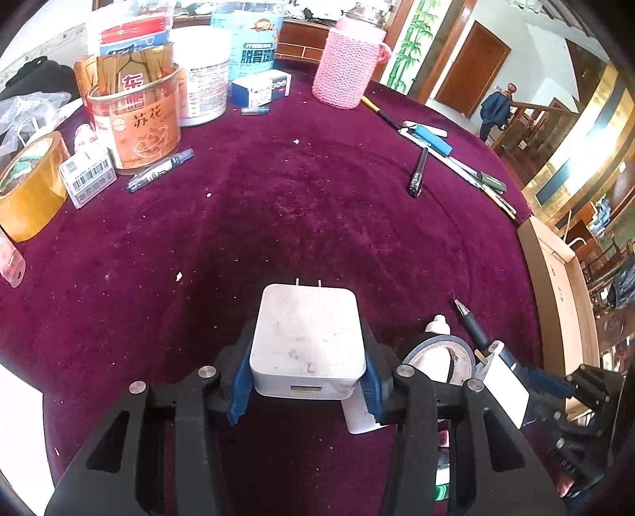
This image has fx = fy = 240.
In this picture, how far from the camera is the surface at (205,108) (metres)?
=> 0.207
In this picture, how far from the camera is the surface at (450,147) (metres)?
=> 0.313
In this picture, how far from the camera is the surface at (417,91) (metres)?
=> 0.891
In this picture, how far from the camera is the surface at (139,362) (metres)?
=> 0.106
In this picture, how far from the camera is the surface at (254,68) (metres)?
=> 0.243
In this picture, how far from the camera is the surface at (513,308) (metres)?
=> 0.196
